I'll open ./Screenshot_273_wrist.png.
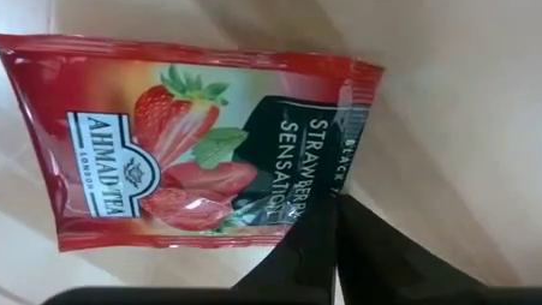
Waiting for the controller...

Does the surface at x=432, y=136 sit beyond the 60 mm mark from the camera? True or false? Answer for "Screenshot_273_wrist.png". True.
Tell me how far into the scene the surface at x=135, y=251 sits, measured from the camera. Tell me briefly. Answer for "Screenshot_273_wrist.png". Its depth is about 118 mm.
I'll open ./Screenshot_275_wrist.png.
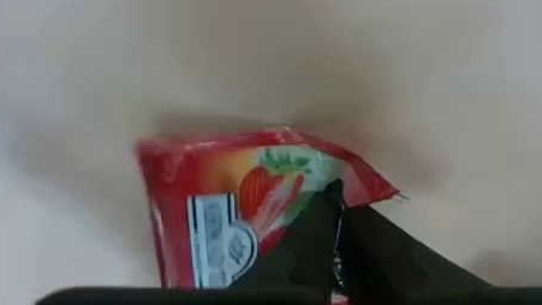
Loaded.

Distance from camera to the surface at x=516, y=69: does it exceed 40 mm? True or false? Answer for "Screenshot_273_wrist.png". True.
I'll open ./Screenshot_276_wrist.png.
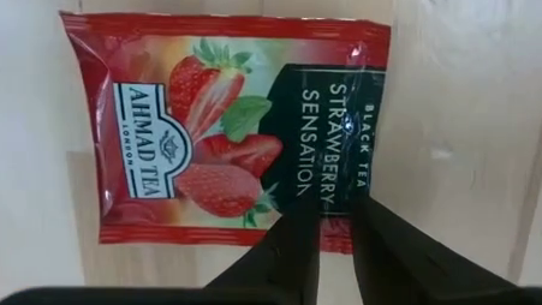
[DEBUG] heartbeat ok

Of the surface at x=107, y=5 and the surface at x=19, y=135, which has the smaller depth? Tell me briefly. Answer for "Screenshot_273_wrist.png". The surface at x=107, y=5, I think.
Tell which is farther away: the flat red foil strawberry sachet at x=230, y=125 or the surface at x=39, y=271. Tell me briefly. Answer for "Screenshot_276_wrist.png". Looks like the surface at x=39, y=271.
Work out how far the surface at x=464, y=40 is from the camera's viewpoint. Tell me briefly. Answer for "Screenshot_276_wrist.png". It's 88 mm away.
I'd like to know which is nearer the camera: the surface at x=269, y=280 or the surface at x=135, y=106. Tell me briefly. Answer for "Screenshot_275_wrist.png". It looks like the surface at x=269, y=280 is nearer.
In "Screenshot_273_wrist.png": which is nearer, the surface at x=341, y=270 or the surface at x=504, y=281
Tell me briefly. The surface at x=341, y=270.
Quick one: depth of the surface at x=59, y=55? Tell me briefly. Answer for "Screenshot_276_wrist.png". Maybe 105 mm.
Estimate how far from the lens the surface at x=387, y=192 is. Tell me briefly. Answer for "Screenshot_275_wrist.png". I'd estimate 109 mm.
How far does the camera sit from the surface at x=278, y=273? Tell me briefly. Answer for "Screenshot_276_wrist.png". Approximately 63 mm.
